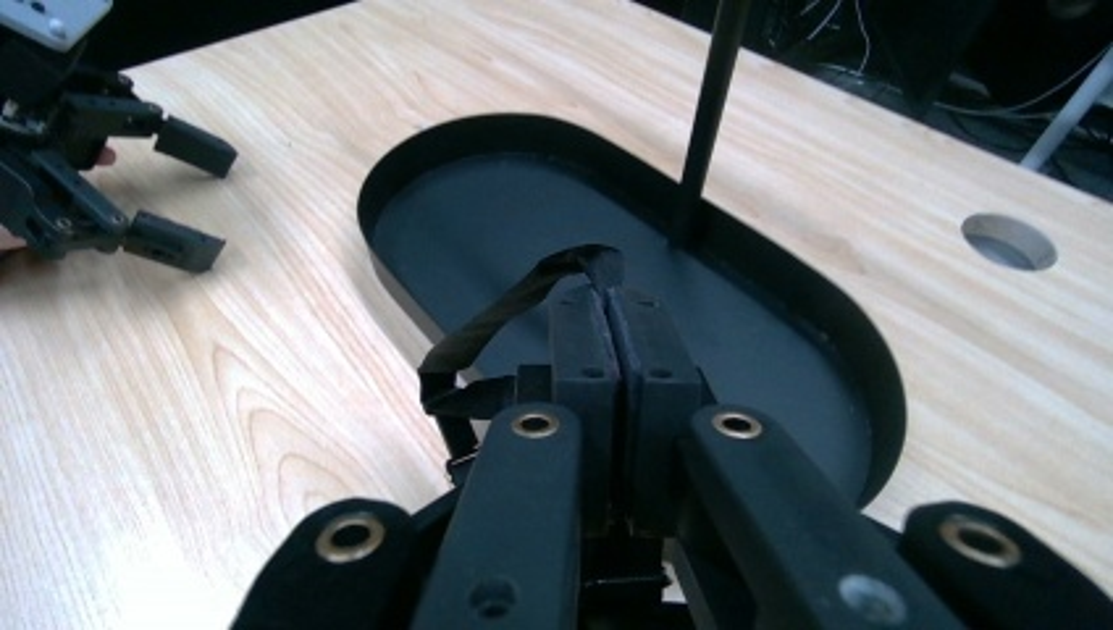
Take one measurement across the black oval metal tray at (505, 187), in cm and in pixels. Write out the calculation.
Real size ≈ 28.2 cm
Edges: (368, 179), (900, 385)
Size in pixels = √((900 − 368)² + (385 − 179)²) = 570 px
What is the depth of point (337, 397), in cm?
25.7
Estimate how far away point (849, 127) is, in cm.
40.7
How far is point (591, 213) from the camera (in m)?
0.34
